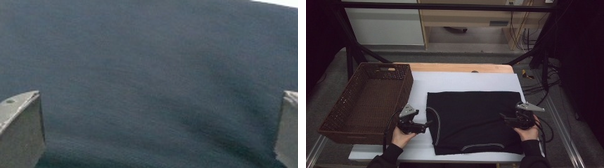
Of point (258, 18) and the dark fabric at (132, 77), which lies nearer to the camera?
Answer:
dark fabric at (132, 77)
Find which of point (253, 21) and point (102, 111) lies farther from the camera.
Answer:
point (253, 21)
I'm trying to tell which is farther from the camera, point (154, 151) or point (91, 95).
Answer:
point (91, 95)
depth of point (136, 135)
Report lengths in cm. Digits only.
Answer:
17.1
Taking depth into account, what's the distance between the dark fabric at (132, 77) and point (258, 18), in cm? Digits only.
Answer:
12.1
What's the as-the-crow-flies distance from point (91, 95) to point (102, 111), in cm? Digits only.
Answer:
1.7
